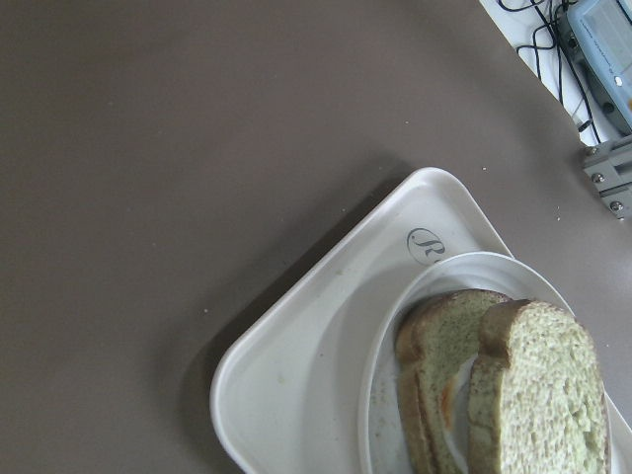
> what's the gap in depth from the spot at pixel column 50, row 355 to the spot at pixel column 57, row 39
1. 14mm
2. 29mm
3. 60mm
2. 29mm
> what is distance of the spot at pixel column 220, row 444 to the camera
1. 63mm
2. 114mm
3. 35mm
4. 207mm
4. 207mm
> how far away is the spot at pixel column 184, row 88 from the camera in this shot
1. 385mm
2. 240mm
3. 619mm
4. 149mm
2. 240mm
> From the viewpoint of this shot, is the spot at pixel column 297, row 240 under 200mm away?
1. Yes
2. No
2. No
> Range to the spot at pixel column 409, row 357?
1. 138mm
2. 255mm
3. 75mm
2. 255mm
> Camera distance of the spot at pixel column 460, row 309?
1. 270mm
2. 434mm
1. 270mm
